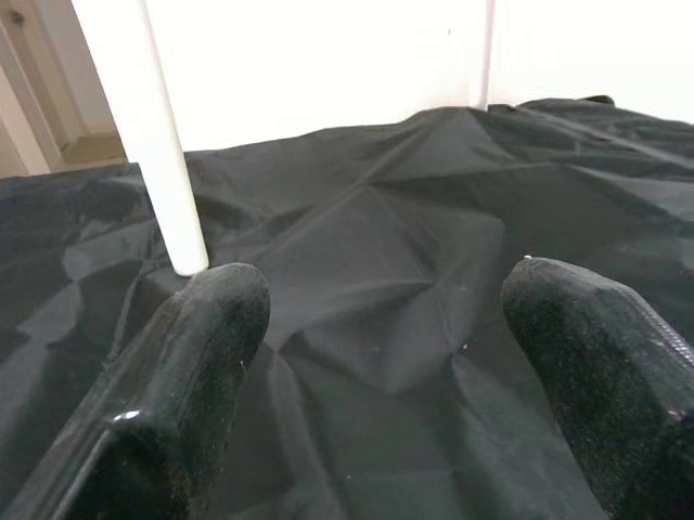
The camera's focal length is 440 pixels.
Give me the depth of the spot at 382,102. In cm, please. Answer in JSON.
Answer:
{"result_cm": 59.8}
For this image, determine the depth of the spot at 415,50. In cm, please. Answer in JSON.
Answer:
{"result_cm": 59.1}
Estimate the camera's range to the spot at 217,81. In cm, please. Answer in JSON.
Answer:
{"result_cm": 50.1}
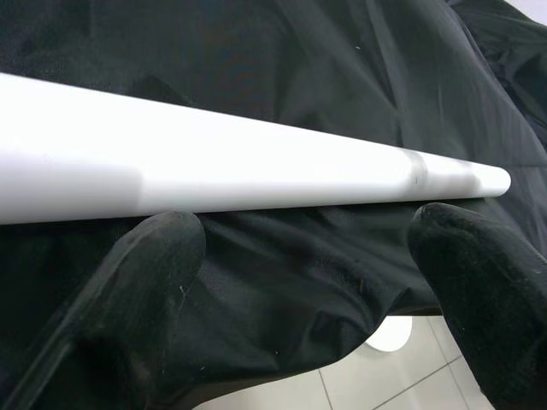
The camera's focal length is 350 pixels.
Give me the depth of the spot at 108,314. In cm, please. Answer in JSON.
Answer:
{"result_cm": 6.0}
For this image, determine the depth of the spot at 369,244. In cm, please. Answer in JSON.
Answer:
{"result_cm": 15.5}
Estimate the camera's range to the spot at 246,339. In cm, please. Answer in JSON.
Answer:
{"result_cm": 11.5}
